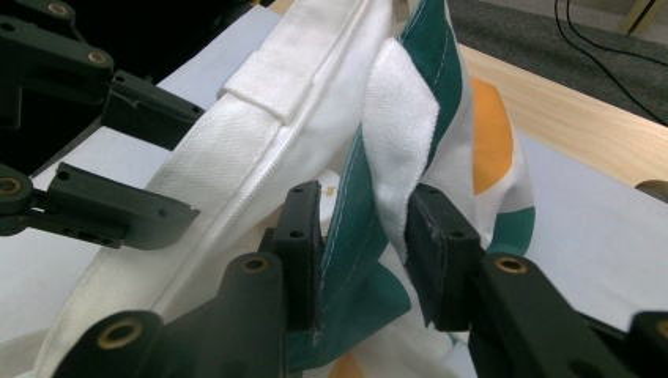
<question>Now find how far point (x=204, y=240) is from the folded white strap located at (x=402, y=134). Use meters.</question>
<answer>0.086</answer>
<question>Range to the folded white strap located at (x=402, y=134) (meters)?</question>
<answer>0.094</answer>
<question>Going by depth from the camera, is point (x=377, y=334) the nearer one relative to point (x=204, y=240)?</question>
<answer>no</answer>
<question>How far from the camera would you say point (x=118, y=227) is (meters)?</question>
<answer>0.087</answer>
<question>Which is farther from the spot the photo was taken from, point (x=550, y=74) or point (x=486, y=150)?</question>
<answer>point (x=550, y=74)</answer>
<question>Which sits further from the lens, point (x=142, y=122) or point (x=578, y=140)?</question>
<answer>point (x=578, y=140)</answer>
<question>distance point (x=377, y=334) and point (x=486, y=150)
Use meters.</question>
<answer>0.157</answer>
